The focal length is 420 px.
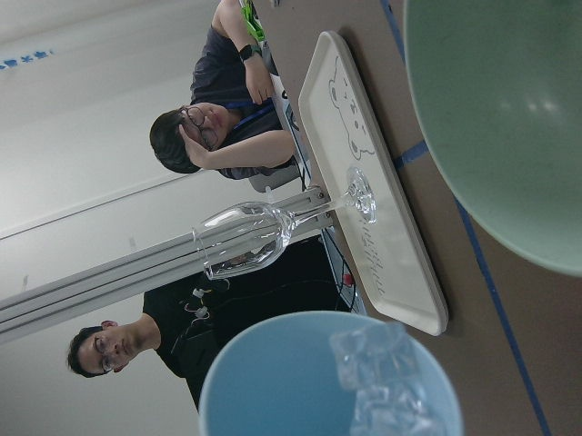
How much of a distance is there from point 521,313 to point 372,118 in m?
0.198

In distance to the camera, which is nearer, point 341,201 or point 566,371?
point 566,371

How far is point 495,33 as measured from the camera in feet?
0.590

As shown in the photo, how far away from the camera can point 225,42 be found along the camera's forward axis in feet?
4.590

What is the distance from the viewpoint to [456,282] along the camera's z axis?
348 millimetres

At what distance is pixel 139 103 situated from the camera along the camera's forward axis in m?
2.565

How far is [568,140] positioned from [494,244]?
0.115 meters

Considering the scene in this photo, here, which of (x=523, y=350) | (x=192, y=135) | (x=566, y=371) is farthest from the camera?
(x=192, y=135)

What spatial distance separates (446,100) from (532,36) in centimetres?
4.1

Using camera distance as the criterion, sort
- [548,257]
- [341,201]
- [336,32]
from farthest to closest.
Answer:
[341,201], [336,32], [548,257]

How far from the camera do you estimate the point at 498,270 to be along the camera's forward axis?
28.4 centimetres

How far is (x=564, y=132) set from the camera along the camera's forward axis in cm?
17.7

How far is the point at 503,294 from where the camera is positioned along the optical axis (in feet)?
0.947

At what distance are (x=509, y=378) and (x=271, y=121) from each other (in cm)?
115.1

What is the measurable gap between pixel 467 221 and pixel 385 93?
0.128 m

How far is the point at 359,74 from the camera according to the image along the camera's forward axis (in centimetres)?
38.8

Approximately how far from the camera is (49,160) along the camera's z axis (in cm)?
249.3

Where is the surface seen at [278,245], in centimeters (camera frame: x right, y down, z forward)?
(-1.4, 2.8, 46.6)

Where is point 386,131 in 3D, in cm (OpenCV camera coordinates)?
(8.4, -8.0, 37.7)

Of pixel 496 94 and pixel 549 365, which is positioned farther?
pixel 549 365

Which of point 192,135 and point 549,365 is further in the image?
point 192,135

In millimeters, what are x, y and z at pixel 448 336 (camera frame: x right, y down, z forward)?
(150, 111, 404)

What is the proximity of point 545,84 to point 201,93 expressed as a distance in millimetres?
1372
